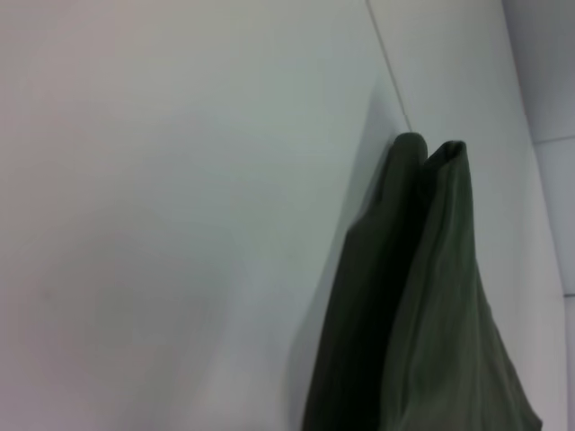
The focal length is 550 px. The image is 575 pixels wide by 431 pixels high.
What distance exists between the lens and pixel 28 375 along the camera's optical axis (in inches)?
4.45

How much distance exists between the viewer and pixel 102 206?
0.135m

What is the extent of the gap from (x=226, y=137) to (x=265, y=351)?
7.4 cm

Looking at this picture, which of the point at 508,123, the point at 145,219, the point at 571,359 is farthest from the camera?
the point at 571,359

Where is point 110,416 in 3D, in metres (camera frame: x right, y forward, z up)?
(-0.040, 0.129, -0.046)

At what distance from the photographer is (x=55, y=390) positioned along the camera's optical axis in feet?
0.386

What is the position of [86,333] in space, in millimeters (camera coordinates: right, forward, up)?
(-45, 126, -26)

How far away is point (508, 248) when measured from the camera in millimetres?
634

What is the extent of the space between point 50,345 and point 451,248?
0.685 feet

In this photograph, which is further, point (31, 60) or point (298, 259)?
point (298, 259)

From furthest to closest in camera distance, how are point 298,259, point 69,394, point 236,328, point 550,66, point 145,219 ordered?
point 550,66 → point 298,259 → point 236,328 → point 145,219 → point 69,394

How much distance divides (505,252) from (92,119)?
0.565m

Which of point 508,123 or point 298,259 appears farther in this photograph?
point 508,123

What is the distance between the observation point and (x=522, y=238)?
0.735m

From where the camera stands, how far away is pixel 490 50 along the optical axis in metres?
0.673

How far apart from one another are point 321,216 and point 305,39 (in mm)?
80

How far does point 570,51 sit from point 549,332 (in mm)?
440

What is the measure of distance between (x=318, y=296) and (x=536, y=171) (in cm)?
87.1

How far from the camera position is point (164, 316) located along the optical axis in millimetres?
149

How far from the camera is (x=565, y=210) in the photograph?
1036 mm

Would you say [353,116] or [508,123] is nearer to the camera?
[353,116]

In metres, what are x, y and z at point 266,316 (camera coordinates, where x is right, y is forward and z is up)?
(-0.005, 0.191, -0.034)

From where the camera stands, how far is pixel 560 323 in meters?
1.030
